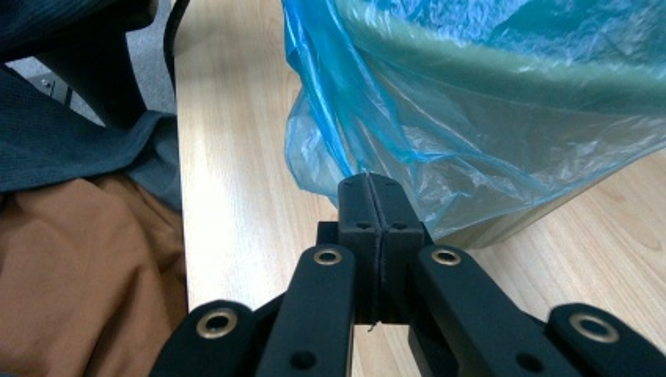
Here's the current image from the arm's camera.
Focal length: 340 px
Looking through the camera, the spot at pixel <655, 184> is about 273 millimetres away.
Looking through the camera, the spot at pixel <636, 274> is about 244 millimetres away.
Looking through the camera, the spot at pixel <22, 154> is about 315 millimetres away.
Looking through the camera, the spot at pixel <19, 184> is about 301 millimetres away.
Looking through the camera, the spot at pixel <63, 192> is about 311 millimetres away.
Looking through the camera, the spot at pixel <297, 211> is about 290 millimetres away.
